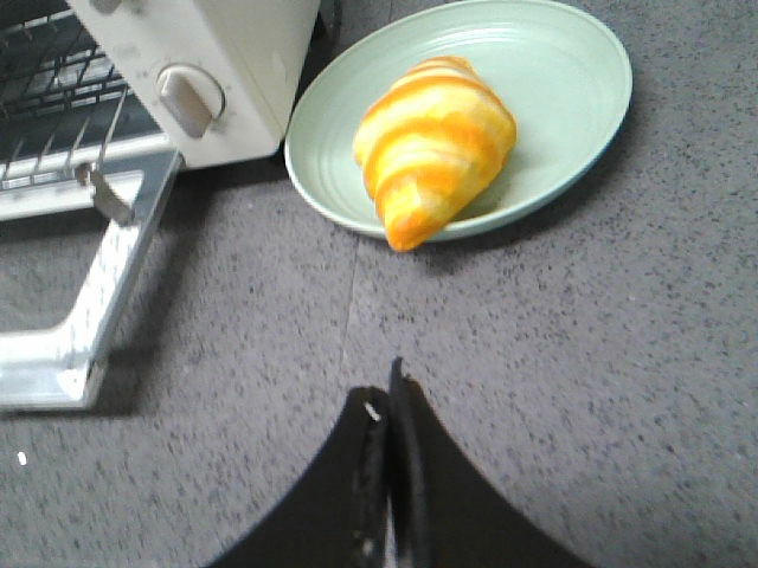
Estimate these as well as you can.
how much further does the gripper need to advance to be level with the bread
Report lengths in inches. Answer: 6.9 inches
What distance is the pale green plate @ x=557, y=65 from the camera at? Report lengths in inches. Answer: 13.8 inches
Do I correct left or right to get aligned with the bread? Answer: right
